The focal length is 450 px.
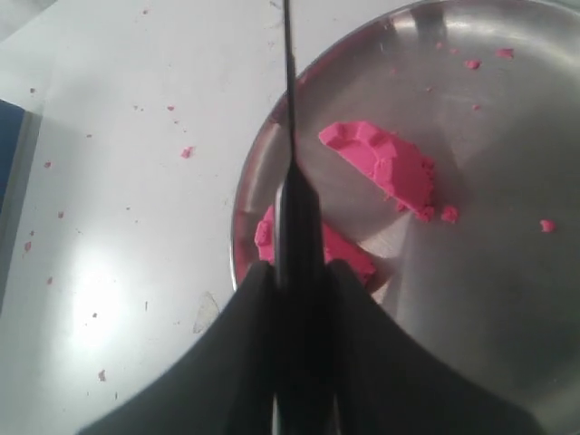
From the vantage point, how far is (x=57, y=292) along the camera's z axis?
481mm

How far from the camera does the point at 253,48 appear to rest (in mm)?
435

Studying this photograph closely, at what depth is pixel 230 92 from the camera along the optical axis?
1.412ft

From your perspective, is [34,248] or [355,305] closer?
[355,305]

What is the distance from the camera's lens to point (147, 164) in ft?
1.542

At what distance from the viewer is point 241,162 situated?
1.271ft

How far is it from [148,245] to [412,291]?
261 mm

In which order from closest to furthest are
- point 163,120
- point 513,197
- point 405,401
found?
point 405,401, point 513,197, point 163,120

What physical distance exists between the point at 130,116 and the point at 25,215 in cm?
21.0

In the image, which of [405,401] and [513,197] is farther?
[513,197]

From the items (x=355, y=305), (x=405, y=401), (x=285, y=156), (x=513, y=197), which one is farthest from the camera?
(x=285, y=156)

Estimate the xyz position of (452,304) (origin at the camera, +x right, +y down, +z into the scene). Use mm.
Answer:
(89, 58, 245)

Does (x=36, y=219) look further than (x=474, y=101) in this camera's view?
Yes

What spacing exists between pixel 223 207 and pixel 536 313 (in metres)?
0.243

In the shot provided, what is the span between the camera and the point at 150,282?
15.73 inches

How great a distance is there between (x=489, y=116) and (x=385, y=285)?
4.70 inches

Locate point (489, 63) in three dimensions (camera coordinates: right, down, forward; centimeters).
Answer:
(12.4, -8.3, 27.9)

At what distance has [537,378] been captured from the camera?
0.212 metres

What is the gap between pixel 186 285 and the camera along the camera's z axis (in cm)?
37.3

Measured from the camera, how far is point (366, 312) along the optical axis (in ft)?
0.292

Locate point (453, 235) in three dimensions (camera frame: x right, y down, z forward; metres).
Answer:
(0.094, 0.022, 0.257)

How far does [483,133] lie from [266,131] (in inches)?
6.58

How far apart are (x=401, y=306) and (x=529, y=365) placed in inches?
2.68
